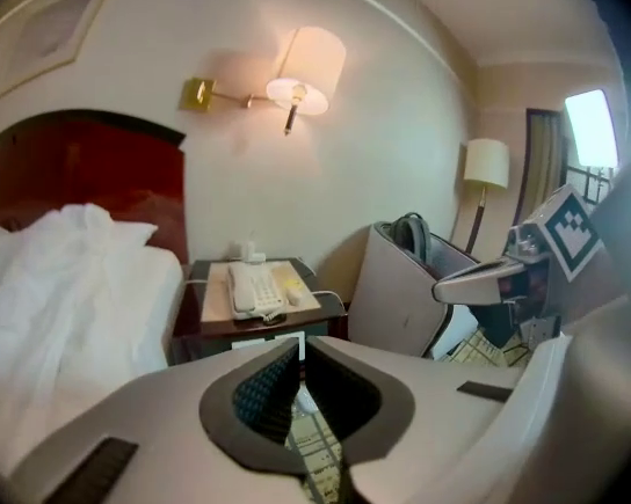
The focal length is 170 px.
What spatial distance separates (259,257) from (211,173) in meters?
0.41

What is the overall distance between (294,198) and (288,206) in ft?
0.15

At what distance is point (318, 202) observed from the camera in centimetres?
85.5

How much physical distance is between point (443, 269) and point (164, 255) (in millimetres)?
1561

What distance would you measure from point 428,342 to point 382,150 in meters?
0.99

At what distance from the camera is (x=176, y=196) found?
544mm

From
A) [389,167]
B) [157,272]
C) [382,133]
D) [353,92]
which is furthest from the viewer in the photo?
[389,167]

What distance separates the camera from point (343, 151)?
80.8 cm

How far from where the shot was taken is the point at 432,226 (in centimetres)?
145.1

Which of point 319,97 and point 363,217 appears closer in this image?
point 319,97

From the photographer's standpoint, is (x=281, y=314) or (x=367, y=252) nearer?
(x=281, y=314)

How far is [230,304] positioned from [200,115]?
707 millimetres

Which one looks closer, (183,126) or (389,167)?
(183,126)

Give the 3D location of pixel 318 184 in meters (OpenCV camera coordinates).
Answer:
(0.017, -0.327, 0.818)

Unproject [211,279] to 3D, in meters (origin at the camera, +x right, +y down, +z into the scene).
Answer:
(-0.375, 0.104, 0.572)

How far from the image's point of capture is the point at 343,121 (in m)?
0.74

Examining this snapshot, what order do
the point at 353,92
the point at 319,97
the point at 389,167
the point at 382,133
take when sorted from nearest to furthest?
the point at 319,97, the point at 353,92, the point at 382,133, the point at 389,167

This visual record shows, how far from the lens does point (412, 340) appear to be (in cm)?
64.8

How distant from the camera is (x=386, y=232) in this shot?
0.96m

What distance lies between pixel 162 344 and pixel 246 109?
0.85 m

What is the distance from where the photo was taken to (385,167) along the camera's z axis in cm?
96.2

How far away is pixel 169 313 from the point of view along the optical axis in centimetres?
40.3

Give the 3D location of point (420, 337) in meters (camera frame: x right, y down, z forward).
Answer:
(0.421, 0.341, 0.614)
